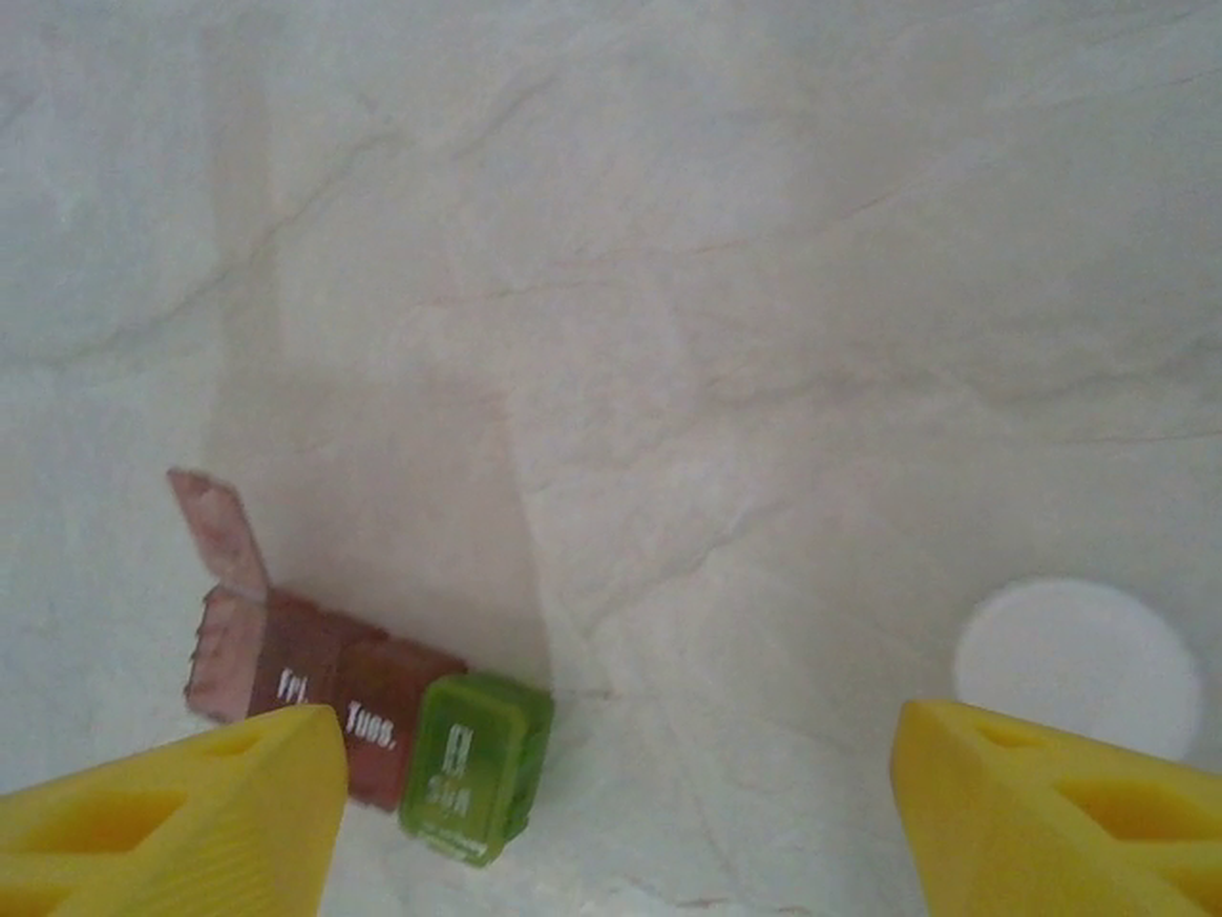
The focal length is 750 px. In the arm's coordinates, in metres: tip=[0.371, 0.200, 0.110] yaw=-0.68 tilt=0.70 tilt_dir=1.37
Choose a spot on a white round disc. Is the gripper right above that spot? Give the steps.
White round disc: at (1079, 669)
Going straight down, the gripper lands at: (758, 658)
Gap right in the image ~ 0.067 m
Gap up in the image ~ 0.000 m
Image right, in the arm's axes = (cos(yaw), sin(yaw)) = (cos(-0.68), sin(-0.68)) = (0.778, -0.629)
Image up, in the arm's axes = (-sin(yaw), cos(yaw)) = (0.629, 0.778)
Move = gap right * image right + gap up * image up = 0.067 * (0.778, -0.629) + 0.000 * (0.629, 0.778) = (0.052, -0.042) m
Goal = tip + move = (0.371, 0.200) + (0.052, -0.042) = (0.423, 0.158) m
Length of the move = sqrt(0.052**2 + (-0.042)**2) = 0.067 m
Lined up (within 0.02 m)? 0.067 >= 0.02, so no
